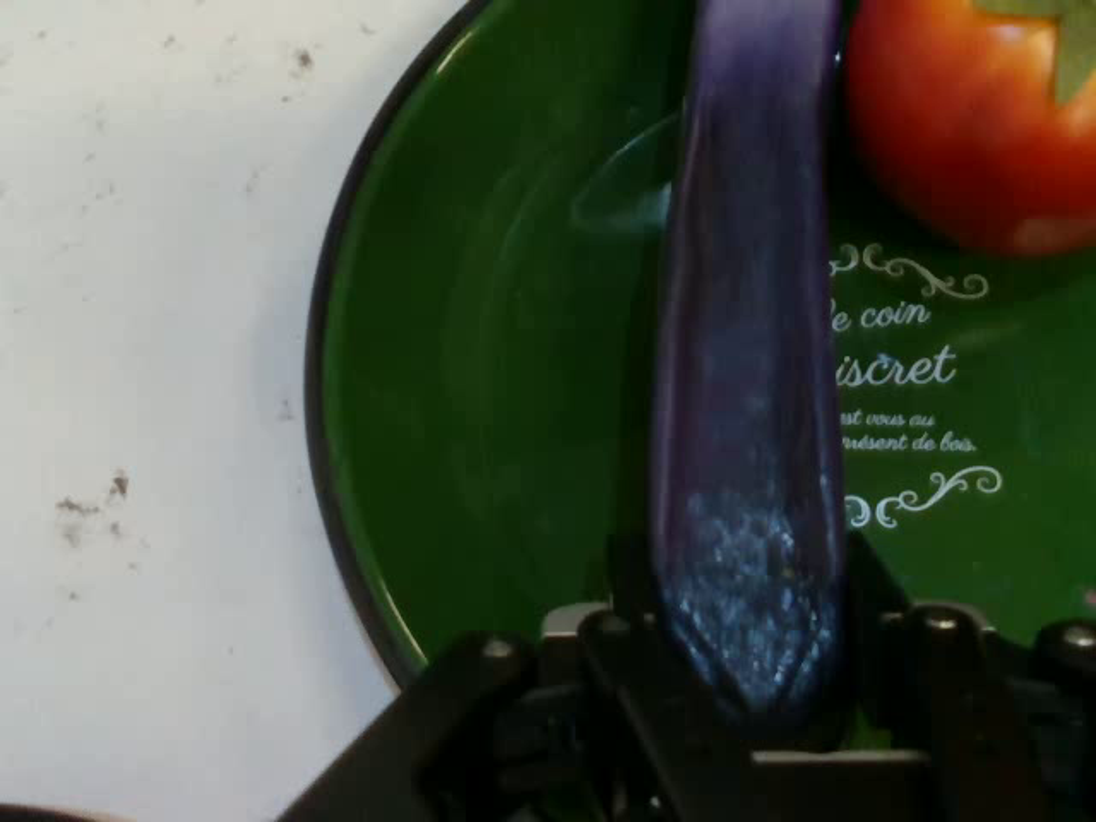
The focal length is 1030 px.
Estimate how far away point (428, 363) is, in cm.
22.6
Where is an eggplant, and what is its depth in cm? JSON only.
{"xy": [749, 394], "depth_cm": 18.1}
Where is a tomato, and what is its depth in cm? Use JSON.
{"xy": [976, 112], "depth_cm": 18.8}
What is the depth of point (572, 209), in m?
0.24
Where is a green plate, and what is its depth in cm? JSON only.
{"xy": [497, 394], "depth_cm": 23.0}
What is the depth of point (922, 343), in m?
0.23
